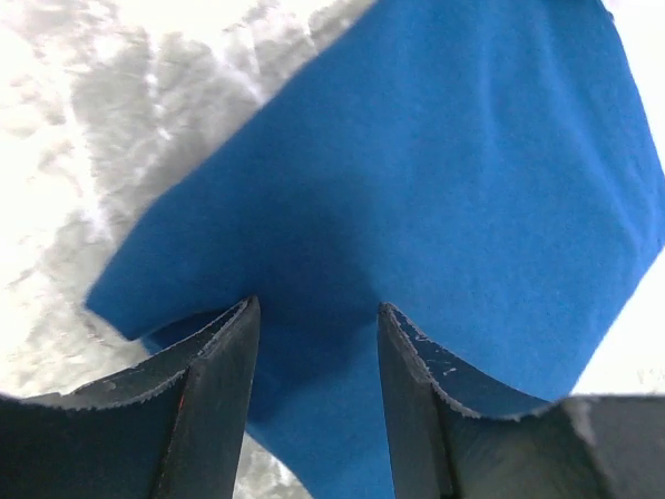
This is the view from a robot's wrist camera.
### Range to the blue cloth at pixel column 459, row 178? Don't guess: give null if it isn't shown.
approximately 19 cm

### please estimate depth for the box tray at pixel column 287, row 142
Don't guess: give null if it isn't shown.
null

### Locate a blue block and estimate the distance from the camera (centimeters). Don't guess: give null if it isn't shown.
null

